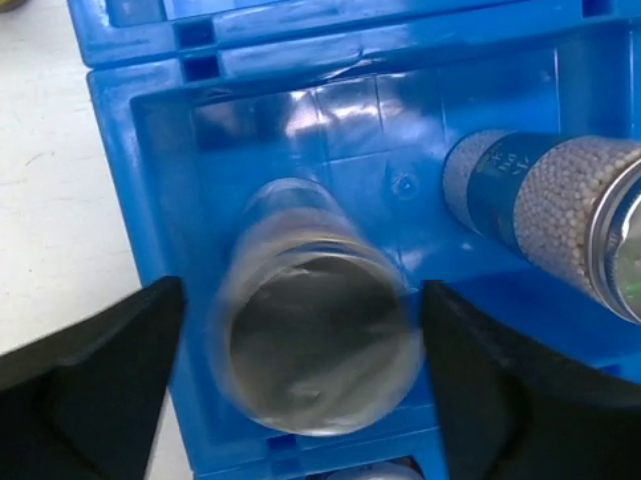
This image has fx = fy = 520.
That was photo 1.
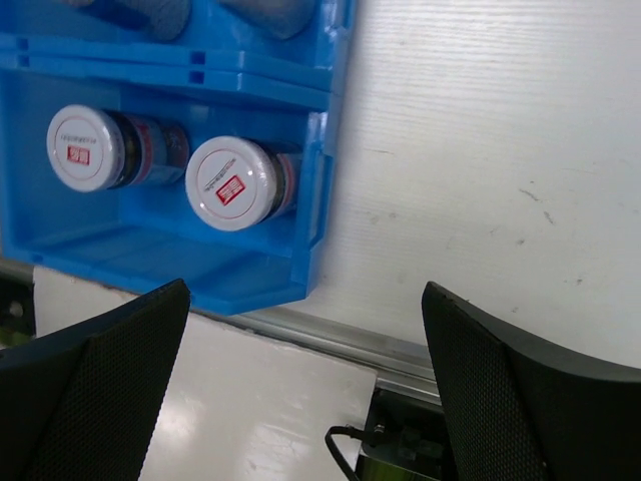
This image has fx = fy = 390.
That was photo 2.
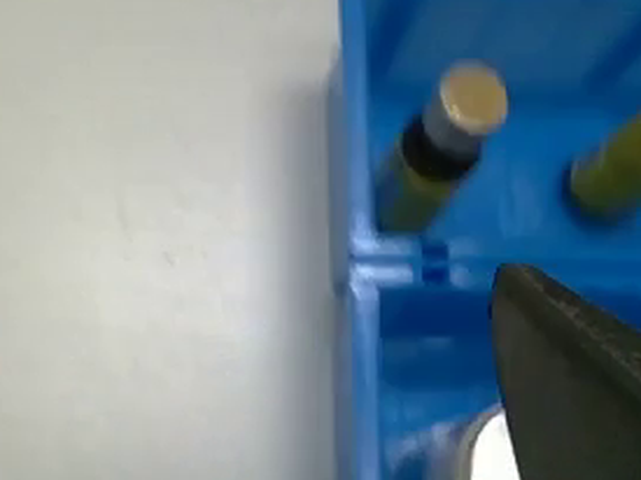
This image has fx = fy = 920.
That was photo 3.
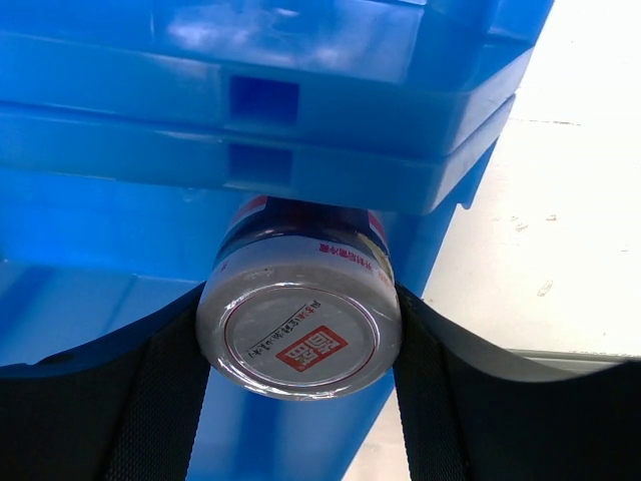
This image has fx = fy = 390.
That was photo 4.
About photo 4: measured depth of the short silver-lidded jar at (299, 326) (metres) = 0.110
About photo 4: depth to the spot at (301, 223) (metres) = 0.111
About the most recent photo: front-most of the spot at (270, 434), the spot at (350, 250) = spot at (350, 250)
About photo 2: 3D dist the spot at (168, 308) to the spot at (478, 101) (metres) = 0.261
